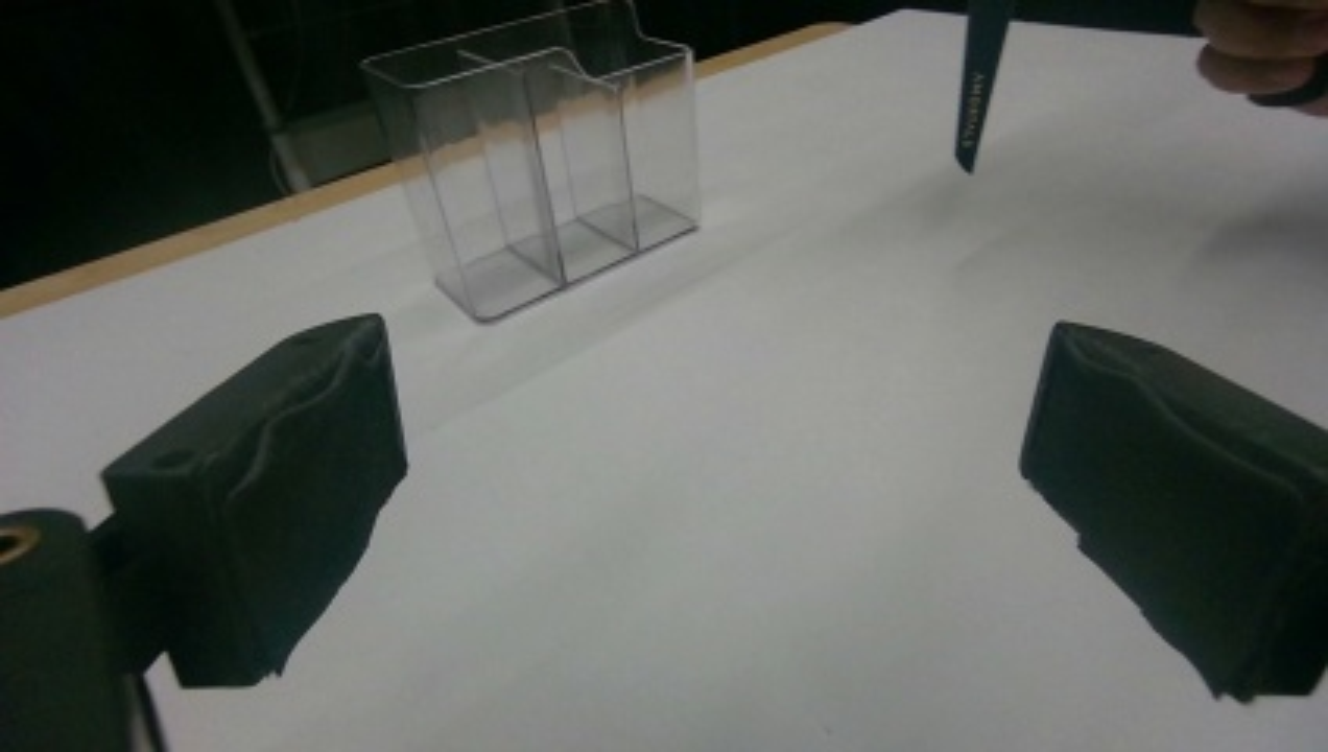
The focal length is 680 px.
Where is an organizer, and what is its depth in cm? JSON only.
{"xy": [537, 108], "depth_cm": 26.3}
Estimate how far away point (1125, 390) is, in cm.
7.6
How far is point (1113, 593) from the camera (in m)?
0.173
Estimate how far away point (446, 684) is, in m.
0.170
